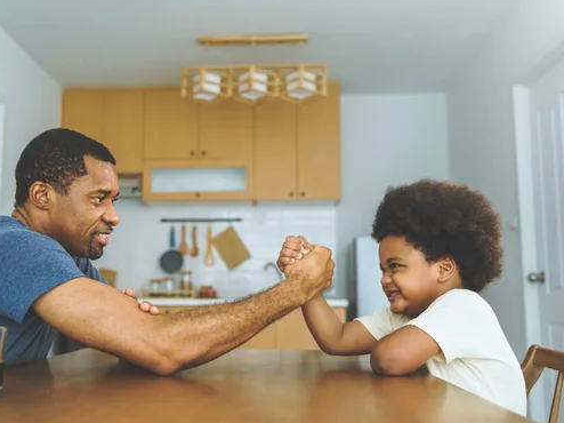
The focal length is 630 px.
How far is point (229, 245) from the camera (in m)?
4.750
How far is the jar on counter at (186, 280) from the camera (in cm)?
466.8
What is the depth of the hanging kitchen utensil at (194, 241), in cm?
476.6
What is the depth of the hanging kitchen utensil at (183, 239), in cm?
474.2
